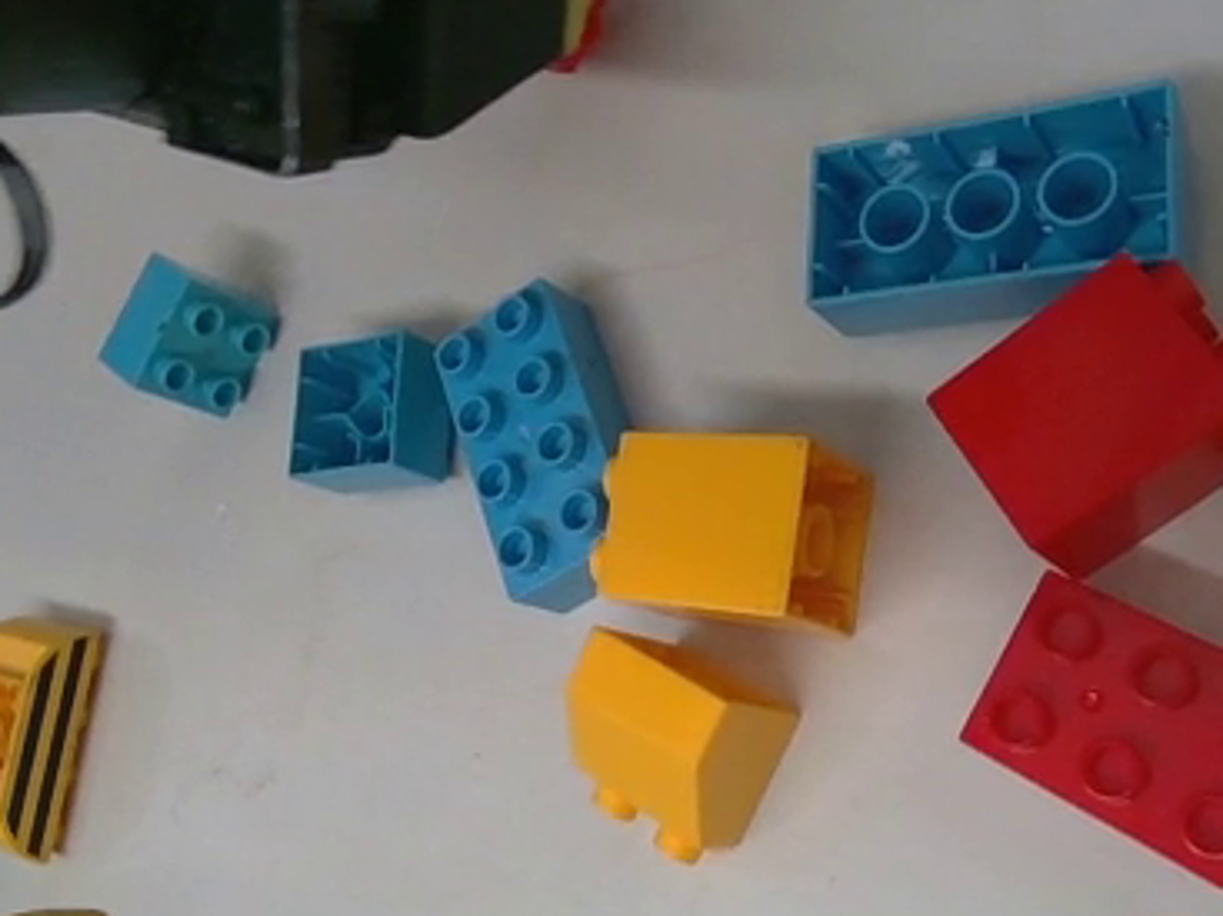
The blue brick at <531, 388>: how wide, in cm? About 3.4 centimeters.
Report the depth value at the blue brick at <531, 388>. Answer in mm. It's about 275 millimeters away.
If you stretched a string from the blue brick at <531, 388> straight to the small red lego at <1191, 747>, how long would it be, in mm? Around 144 millimeters.
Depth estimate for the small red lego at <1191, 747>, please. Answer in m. About 0.194 meters.
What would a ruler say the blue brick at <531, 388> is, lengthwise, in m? I make the blue brick at <531, 388> about 0.065 meters.
